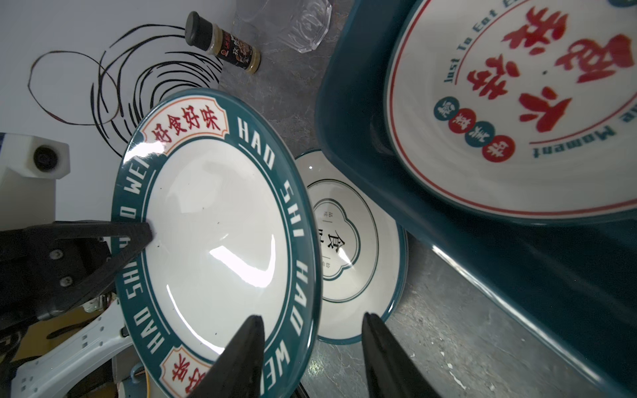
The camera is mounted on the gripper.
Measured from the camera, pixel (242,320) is 15.0 centimeters away.
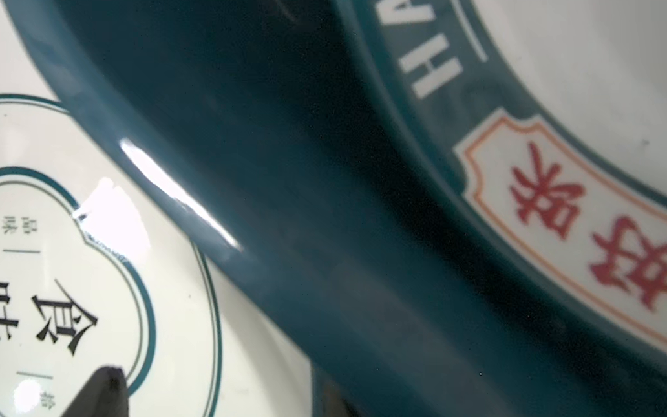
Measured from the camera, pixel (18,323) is 13.1 centimeters away.
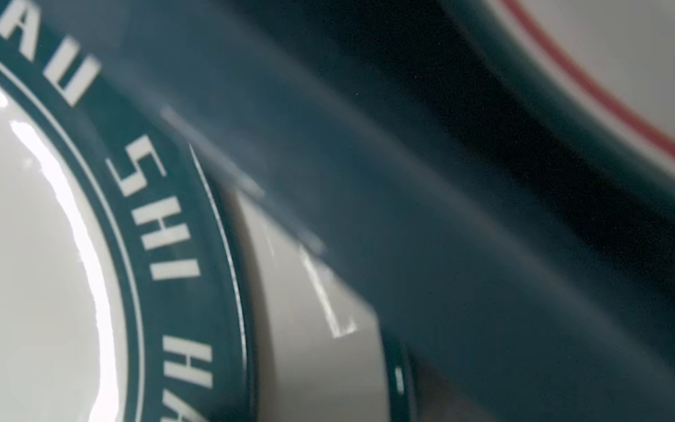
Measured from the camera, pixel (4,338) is 8.6 centimeters away.
